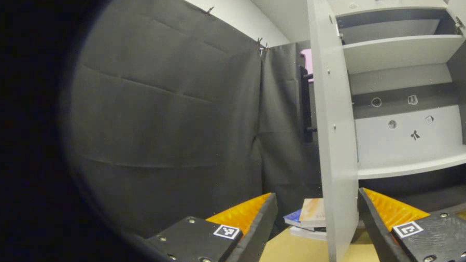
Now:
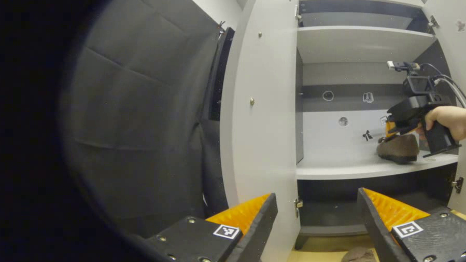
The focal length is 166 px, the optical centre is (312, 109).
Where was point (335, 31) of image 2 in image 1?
[375, 45]
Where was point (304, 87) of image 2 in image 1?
[354, 97]
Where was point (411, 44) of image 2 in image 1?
[443, 47]
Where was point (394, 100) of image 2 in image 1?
[436, 100]
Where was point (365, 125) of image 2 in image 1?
[412, 125]
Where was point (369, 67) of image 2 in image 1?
[409, 71]
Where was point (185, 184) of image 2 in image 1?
[246, 192]
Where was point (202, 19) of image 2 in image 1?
[240, 39]
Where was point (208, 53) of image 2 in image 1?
[254, 70]
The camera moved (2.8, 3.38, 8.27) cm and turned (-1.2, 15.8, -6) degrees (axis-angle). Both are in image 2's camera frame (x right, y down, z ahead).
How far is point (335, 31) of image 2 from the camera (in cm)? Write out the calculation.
Match in image 1: (375, 45)
Lens distortion: too large to triangulate
Depth ~ 48.2 cm
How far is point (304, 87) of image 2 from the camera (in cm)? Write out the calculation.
Match in image 1: (354, 97)
Lens distortion: small
Without the rotation = (354, 97) rotated by (1.2, -15.8, 6) degrees = (309, 96)
Parallax in y = 96 - 87 = 9 px, too small to triangulate
Depth ~ 72.0 cm
